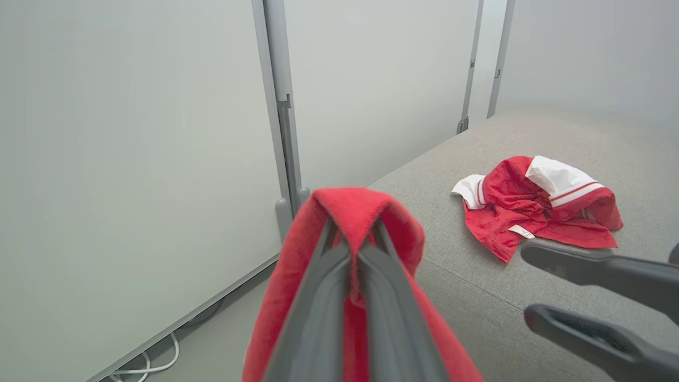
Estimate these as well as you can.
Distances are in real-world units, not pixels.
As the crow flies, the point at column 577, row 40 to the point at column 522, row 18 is 9.5 inches.
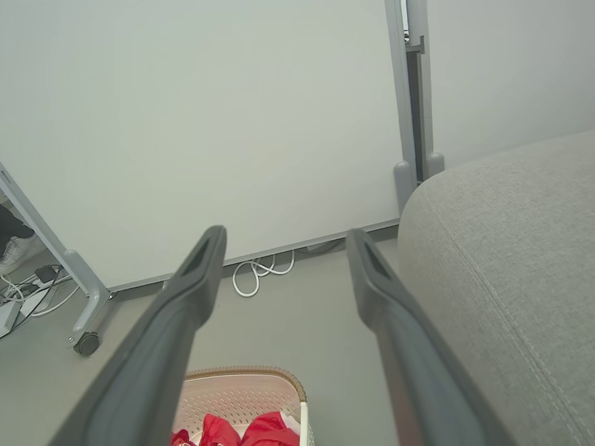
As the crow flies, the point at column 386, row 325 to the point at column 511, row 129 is 32.9 inches.
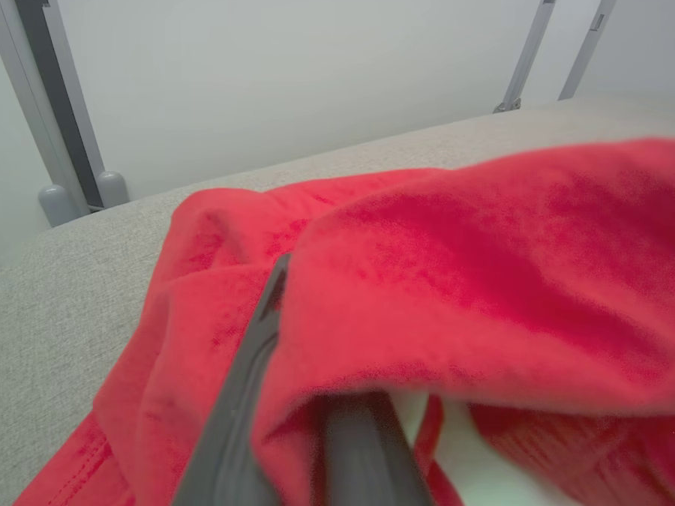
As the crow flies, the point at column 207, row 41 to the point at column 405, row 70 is 17.4 inches.
